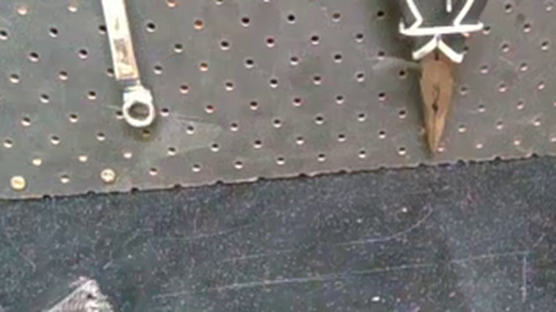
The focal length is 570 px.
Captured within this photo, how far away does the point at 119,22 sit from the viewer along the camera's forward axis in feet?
1.071

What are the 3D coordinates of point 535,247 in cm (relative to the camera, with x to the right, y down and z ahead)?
(14.6, 5.3, 31.2)

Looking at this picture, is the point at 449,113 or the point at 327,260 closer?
the point at 327,260

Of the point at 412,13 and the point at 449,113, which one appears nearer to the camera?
the point at 412,13

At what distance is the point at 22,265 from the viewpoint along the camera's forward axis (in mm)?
340

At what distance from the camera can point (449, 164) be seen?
1.241 ft

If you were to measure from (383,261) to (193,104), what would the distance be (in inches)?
5.76

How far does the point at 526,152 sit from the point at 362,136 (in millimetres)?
117

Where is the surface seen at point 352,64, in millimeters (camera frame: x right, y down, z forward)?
(46, -56, 344)

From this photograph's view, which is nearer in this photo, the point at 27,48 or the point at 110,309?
the point at 110,309

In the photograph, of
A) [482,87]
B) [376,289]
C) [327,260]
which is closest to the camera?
[376,289]

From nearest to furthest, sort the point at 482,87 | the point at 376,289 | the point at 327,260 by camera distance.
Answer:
the point at 376,289, the point at 327,260, the point at 482,87

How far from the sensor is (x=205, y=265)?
0.328 m

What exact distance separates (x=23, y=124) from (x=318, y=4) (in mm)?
188

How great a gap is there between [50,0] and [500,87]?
271 mm

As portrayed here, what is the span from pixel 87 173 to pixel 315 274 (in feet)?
0.524

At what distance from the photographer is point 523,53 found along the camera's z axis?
34.0cm

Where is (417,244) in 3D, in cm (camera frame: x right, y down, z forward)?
(8.0, 5.0, 32.4)

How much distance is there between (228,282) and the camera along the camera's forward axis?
316 millimetres

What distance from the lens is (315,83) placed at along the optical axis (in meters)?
0.349

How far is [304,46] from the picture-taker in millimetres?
339

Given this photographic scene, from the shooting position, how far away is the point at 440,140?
1.216 feet

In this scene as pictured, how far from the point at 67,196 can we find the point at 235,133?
11.3 centimetres
